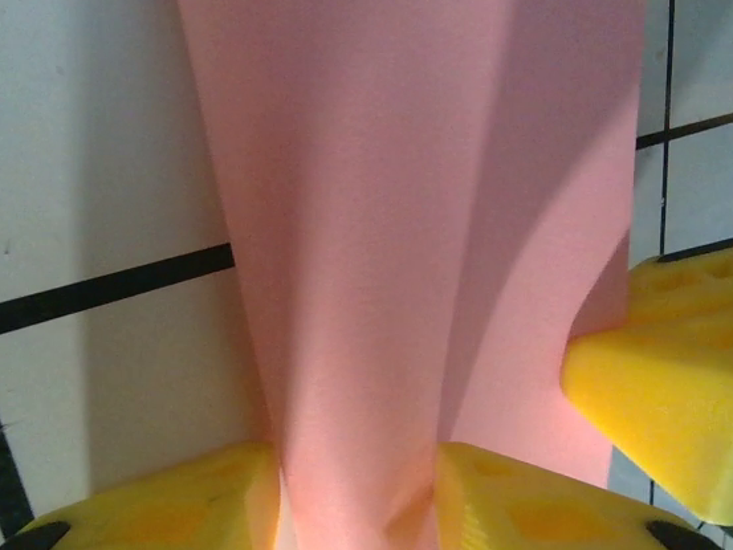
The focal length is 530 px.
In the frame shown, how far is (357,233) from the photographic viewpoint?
84 millimetres

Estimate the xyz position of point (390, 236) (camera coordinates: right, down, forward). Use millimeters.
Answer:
(4, -6, 87)

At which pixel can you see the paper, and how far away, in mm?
[375, 192], 84 mm

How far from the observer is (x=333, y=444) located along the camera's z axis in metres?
0.092

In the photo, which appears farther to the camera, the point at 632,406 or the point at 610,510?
the point at 632,406

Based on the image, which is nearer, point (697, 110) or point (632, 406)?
point (632, 406)

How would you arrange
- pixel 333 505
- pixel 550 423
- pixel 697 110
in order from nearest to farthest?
pixel 333 505 → pixel 550 423 → pixel 697 110

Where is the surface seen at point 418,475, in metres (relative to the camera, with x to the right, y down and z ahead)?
(0.010, 0.039, 0.102)

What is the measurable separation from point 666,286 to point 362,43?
10.0 cm

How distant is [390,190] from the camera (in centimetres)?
8.5

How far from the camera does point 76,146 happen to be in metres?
0.066

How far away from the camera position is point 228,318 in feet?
0.277

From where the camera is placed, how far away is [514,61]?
0.091 meters

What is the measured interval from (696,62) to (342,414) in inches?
7.15

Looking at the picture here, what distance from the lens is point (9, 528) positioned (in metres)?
0.068

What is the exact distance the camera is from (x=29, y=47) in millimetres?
61

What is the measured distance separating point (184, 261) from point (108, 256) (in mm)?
11
